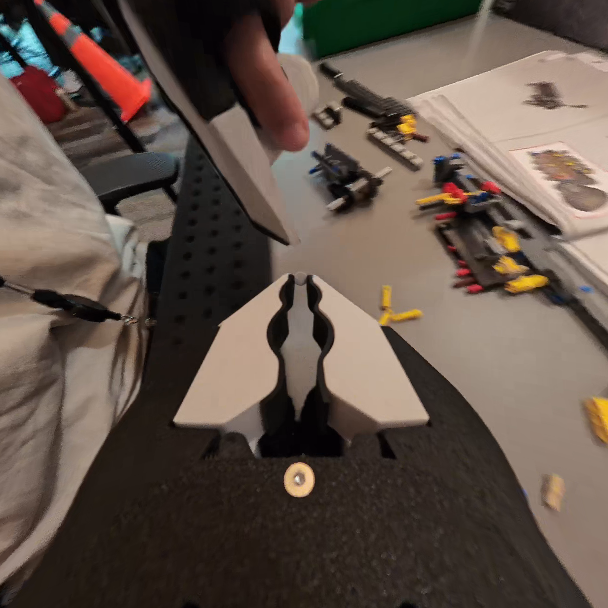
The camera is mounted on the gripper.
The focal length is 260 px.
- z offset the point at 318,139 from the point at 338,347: 9.2 in
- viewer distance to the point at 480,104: 11.6 in
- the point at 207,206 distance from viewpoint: 10.4 in
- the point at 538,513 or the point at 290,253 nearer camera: the point at 538,513
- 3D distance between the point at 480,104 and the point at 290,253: 11.4 in
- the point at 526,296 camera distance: 7.4 in
